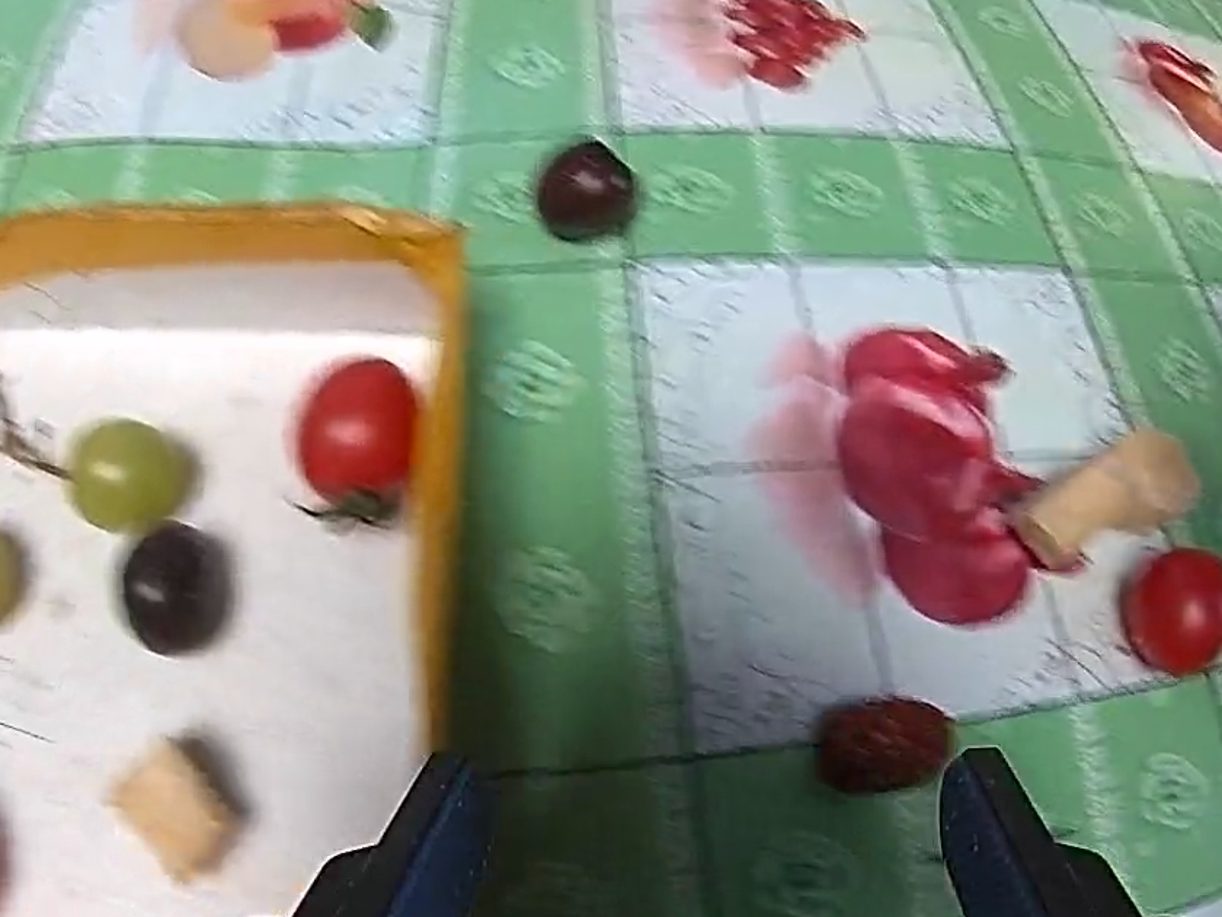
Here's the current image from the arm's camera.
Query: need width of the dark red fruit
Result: 20 mm.
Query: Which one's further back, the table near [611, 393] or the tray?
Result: The table.
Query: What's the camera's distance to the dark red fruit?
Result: 177 mm.
